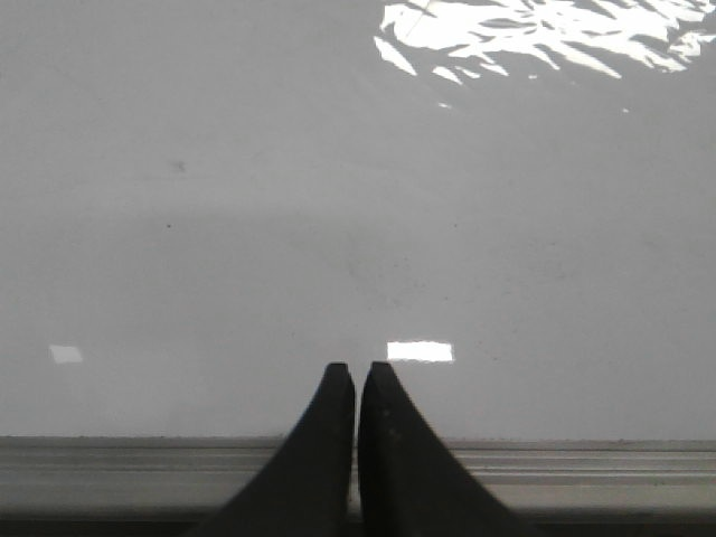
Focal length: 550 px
(1) Camera distance of the whiteboard at column 337, row 203, in millimeters?
Solution: 155
(2) Looking at this photo, what's the depth of point column 28, row 82, in millimeters?
Solution: 161
(3) Please compute the straight-line distance between the whiteboard at column 337, row 203 and point column 319, row 126. [millimeters]
Solution: 23
(4) the depth at point column 596, row 384, in millimeters?
Solution: 149
(5) What depth does the camera see point column 319, row 126 at, in millimeters?
Solution: 159
(6) At what distance from the camera does point column 75, row 139 appear, in millimeters?
Solution: 159
(7) Need depth of point column 629, row 387 from the camera. [millimeters]
Solution: 149
(8) How far is point column 421, row 218 from where the picture was taken, in millimeters?
Solution: 155
